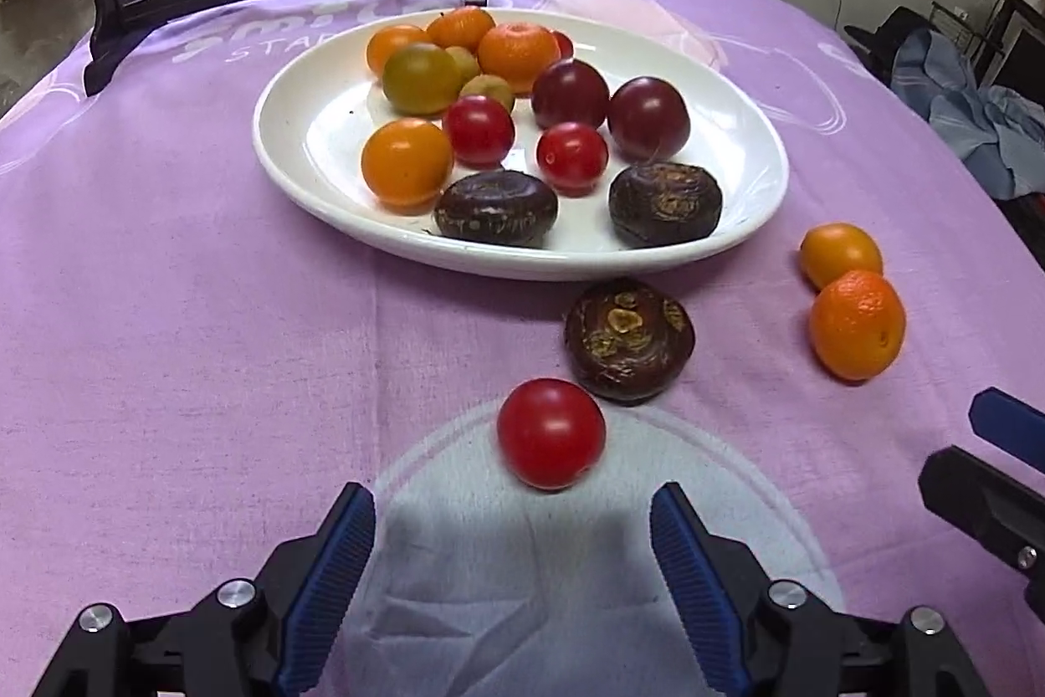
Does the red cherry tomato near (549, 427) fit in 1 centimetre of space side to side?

no

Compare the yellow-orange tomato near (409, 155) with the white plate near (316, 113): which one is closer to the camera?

the yellow-orange tomato

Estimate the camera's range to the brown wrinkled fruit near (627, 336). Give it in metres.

around 0.157 metres

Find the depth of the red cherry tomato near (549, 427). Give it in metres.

around 0.134 metres

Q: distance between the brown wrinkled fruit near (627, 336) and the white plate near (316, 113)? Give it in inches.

around 7.8 inches

